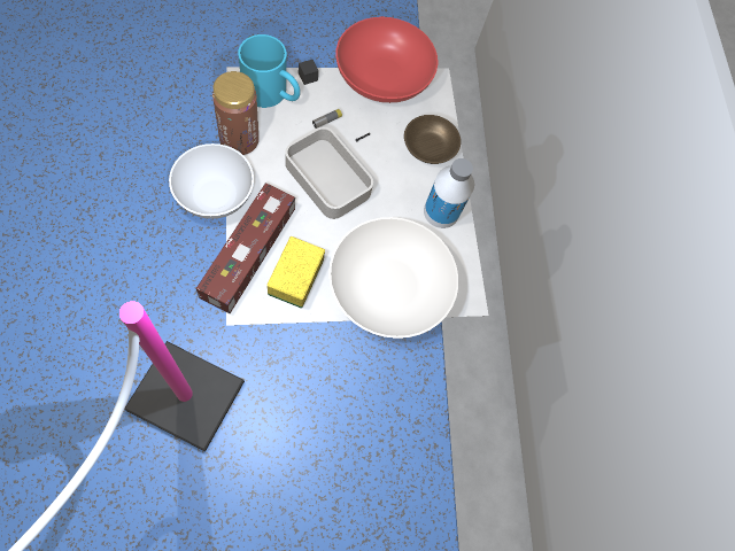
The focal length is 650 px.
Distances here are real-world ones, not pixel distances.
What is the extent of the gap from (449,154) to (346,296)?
30.9 centimetres

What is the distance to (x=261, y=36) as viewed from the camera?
1018mm

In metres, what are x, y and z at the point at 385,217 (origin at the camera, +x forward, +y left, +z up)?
(0.974, -0.027, 0.087)

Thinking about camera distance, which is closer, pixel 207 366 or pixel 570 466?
pixel 207 366

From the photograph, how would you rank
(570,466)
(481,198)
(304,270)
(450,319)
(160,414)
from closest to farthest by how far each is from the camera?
(160,414) → (304,270) → (570,466) → (450,319) → (481,198)

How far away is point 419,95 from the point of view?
1.117m

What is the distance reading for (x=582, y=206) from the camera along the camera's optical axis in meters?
1.312

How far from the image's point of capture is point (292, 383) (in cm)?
89.9

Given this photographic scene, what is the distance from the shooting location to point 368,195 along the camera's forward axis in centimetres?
101.1

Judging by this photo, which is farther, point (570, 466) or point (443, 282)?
point (570, 466)

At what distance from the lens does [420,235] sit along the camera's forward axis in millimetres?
982

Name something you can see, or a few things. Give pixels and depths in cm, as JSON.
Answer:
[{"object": "jar", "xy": [237, 111], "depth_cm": 92.3}, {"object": "bowl", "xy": [393, 277], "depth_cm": 97.5}, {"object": "sponge", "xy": [295, 272], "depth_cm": 92.2}, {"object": "block", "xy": [308, 71], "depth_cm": 107.7}]

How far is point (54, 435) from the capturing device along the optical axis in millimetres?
835

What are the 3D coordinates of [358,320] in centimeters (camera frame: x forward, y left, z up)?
(91.7, 1.2, -6.4)

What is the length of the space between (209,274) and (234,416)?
7.82 inches

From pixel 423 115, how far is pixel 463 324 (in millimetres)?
788

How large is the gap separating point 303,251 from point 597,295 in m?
0.616

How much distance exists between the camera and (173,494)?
0.826m
